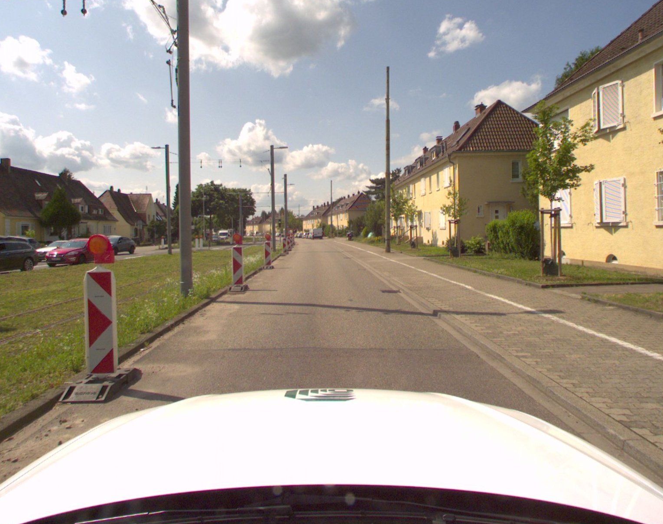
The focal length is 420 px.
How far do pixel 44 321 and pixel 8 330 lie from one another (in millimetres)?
636

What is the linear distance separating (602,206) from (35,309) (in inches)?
632

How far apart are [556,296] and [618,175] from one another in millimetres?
6802

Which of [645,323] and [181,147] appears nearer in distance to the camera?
[645,323]

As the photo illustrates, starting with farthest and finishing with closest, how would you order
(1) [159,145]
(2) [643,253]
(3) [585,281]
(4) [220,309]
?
(1) [159,145] → (2) [643,253] → (3) [585,281] → (4) [220,309]

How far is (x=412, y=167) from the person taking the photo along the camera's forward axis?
153 feet

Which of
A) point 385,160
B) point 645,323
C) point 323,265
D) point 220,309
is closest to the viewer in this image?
point 645,323

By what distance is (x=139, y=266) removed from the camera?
21740 mm

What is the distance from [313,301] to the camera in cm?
876

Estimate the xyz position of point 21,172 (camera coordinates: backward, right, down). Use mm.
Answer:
(-47164, -36625, -10385)

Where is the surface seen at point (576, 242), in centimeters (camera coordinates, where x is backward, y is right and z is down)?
(-1551, 874, -73)

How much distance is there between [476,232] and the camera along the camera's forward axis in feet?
91.2

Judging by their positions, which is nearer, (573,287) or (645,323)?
(645,323)

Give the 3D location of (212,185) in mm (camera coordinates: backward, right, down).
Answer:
(-68159, -19862, -12591)

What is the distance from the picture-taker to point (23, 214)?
41937 mm

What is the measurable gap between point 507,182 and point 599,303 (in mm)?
21383

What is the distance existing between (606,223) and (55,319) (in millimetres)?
15430

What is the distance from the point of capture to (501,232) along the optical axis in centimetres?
2026

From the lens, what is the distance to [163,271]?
18566 millimetres

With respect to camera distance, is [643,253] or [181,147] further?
[643,253]

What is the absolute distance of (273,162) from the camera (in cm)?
3288

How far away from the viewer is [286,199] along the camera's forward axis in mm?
60136

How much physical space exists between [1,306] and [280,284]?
671cm
